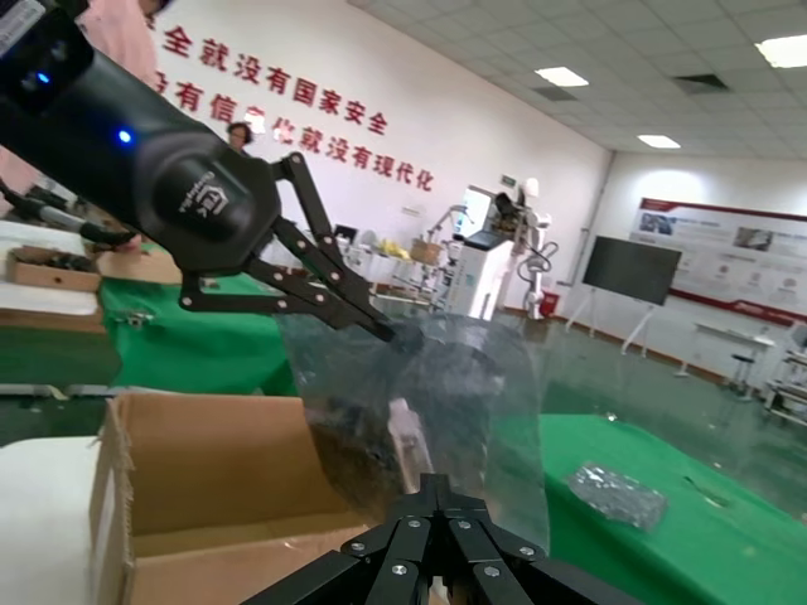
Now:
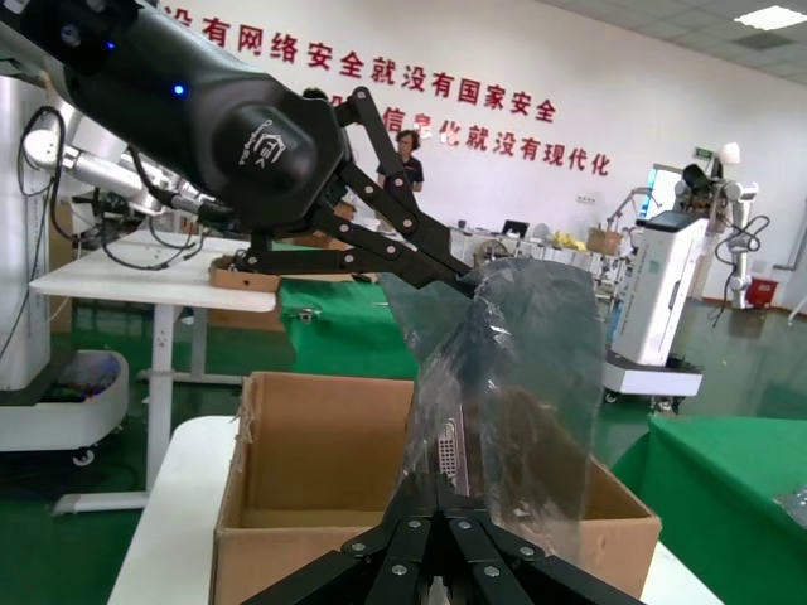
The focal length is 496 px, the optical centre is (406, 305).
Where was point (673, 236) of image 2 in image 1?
[486, 254]
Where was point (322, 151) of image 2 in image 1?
[260, 206]
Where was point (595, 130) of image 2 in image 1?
[422, 148]
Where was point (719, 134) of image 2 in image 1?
[521, 166]
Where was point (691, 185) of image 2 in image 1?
[501, 211]
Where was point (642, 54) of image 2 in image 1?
[464, 86]
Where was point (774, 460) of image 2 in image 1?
[561, 448]
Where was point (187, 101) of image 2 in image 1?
[131, 148]
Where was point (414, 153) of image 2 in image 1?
[245, 147]
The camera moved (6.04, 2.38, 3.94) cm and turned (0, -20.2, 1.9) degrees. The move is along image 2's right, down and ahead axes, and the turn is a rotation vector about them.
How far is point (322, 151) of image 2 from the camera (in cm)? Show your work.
Match in image 1: (260, 206)
Lens distortion: small
Corrected for the turn = (260, 206) rotated by (0, 20.2, -1.9) degrees = (436, 212)
Disparity in x = 436 - 322 = 114 px
Pixels from centre = 436 - 406 = 30 px
Depth = (focal length * move right - pixels from centre * move ahead) / disparity = (496 * 6.04 - 30 * 3.94) / 114 = (2995.84 - 118.2) / 114 = 2877.64 / 114 = 25.2 cm
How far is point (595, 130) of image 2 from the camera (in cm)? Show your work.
Match in image 1: (422, 148)
Lens distortion: small
Corrected for the turn = (422, 148) rotated by (0, 20.2, -1.9) degrees = (601, 132)
Disparity in x = 601 - 595 = 6 px, too small to triangulate
Depth ~ 584.8 cm
